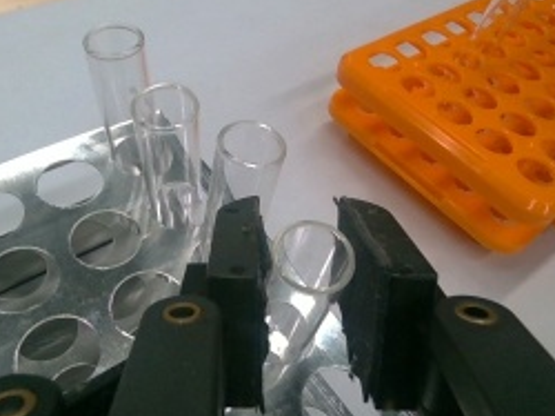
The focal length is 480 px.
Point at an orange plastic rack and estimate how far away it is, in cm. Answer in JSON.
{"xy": [500, 114], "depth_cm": 22.8}
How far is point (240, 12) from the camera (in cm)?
34.2
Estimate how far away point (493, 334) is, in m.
0.07
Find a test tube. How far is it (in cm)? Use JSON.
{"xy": [114, 47], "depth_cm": 12.4}
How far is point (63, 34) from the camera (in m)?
0.30
